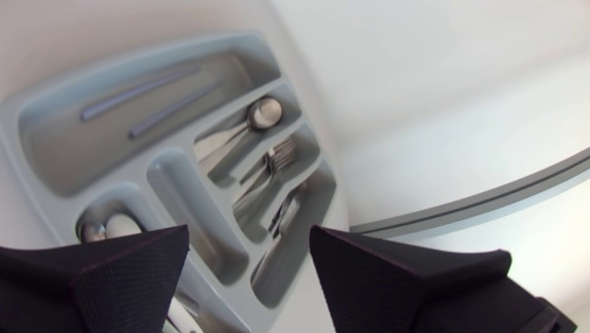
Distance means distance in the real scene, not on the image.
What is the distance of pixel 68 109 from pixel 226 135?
186mm

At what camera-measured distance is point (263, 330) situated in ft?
0.73

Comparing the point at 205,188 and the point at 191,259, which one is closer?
the point at 191,259

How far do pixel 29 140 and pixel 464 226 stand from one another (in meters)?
0.68

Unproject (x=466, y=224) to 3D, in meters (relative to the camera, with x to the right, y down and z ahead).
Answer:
(0.372, 0.122, 0.476)

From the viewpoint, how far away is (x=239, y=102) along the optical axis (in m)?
0.27

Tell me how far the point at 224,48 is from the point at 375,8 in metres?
0.45

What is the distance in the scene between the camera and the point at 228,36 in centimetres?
29.0

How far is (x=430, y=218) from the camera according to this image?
0.53m

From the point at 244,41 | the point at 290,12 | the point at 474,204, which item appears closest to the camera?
the point at 244,41

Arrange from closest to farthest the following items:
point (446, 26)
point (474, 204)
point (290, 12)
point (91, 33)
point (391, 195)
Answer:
1. point (91, 33)
2. point (474, 204)
3. point (446, 26)
4. point (290, 12)
5. point (391, 195)

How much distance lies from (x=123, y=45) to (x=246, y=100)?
15.0 cm

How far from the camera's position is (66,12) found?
0.15 m

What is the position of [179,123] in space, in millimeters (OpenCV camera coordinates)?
(-118, -45, 255)

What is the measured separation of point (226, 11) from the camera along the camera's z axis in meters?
0.41

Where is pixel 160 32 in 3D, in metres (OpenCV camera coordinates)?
(-0.158, -0.166, 0.265)

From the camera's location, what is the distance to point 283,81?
1.225 feet

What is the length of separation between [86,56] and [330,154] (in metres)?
0.54

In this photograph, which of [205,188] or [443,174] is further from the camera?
[443,174]

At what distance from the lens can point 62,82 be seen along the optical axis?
4.79 inches

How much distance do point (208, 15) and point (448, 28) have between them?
567 mm

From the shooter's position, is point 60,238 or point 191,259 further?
point 191,259

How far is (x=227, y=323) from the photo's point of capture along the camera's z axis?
208mm
